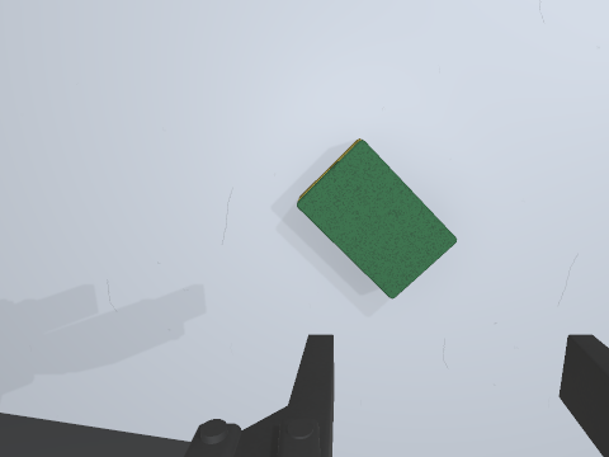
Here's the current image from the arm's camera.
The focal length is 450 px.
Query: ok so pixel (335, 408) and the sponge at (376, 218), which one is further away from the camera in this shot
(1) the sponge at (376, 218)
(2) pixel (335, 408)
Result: (2)
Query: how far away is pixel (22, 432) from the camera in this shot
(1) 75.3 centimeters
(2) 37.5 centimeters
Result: (1)
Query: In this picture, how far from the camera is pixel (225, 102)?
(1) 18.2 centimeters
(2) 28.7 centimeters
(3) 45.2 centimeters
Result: (2)
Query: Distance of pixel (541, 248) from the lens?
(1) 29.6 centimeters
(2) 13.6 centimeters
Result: (1)
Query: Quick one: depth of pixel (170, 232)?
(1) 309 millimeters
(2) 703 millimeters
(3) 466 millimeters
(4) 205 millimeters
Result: (1)
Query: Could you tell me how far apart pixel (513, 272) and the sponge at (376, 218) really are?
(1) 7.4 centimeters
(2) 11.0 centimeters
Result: (2)
